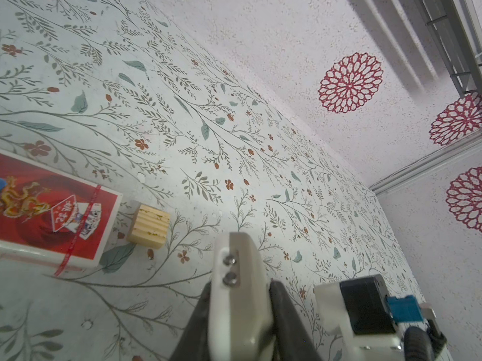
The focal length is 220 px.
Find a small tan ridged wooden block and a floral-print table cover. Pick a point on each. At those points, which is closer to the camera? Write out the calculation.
Small tan ridged wooden block: at (148, 228), depth ≈ 19.9 cm
Floral-print table cover: at (80, 83), depth ≈ 24.5 cm
Comparison: 19.9 < 24.5
Answer: small tan ridged wooden block
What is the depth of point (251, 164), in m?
0.388
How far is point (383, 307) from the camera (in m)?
0.160
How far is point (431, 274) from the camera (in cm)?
69.6
